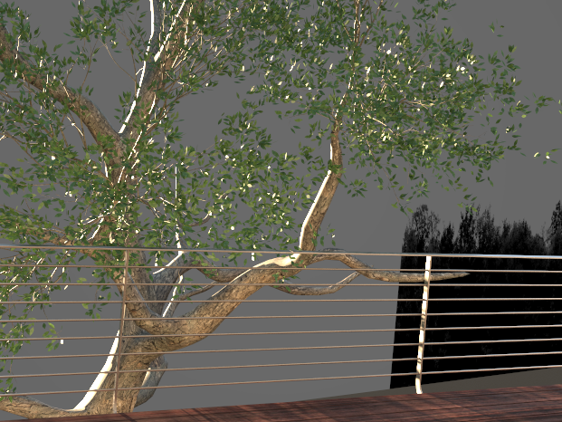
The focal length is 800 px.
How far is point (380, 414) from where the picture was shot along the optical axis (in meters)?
4.09

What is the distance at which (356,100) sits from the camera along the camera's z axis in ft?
20.6

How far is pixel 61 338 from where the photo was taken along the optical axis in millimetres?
3835

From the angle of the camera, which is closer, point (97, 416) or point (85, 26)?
point (97, 416)

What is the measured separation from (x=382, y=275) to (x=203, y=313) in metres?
2.70

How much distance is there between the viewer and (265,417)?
3953 mm

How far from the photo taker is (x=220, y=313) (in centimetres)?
1107

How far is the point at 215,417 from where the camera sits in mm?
3906

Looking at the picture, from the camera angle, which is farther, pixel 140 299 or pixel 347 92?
pixel 140 299

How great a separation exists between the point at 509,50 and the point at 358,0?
5.22 feet

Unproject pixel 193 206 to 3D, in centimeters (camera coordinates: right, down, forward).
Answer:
(-72, -5, 676)

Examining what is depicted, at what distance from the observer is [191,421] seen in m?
3.84

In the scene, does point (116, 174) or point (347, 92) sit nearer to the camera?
point (347, 92)

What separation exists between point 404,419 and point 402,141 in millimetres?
3400

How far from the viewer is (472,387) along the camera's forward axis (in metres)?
30.3

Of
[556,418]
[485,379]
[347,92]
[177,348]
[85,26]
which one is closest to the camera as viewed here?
[556,418]

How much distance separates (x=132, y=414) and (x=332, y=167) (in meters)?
4.52

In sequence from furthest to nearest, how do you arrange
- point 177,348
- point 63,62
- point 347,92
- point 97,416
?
point 177,348, point 347,92, point 63,62, point 97,416

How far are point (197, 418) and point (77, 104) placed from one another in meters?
8.21

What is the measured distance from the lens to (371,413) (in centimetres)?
409

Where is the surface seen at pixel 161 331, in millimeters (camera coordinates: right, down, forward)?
(-1540, 1560, 10788)

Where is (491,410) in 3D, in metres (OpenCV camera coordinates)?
(1.12, 1.05, 4.24)

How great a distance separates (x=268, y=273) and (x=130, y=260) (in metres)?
4.33
